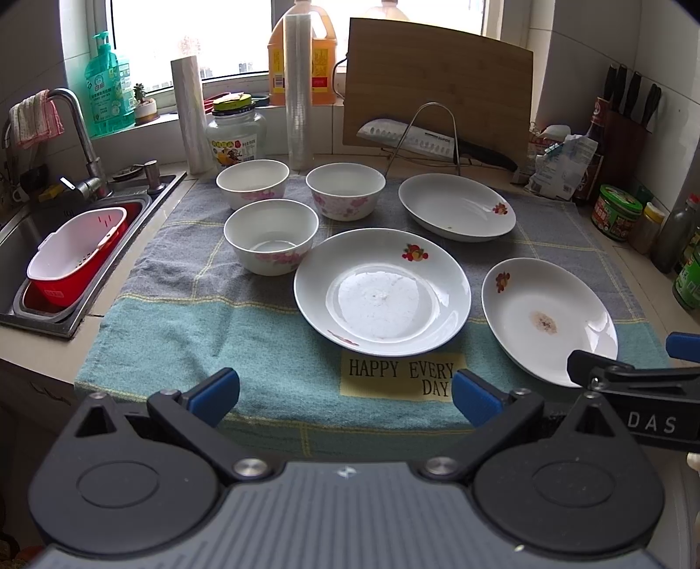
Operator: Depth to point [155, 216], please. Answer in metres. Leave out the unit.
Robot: 0.478
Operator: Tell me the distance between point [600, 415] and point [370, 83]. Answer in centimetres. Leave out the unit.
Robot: 57.5
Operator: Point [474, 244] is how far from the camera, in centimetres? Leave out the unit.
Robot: 42.8
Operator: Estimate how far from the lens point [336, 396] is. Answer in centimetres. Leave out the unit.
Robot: 26.8
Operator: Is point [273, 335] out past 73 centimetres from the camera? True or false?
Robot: false
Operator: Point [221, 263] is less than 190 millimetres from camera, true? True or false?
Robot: false
